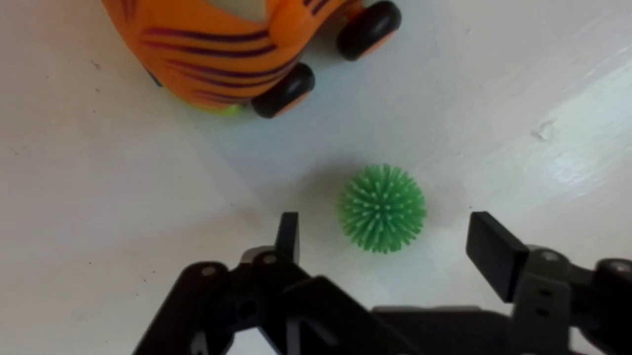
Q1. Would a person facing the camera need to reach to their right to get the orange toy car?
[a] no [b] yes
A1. b

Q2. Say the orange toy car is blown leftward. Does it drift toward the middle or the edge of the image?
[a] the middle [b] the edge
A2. b

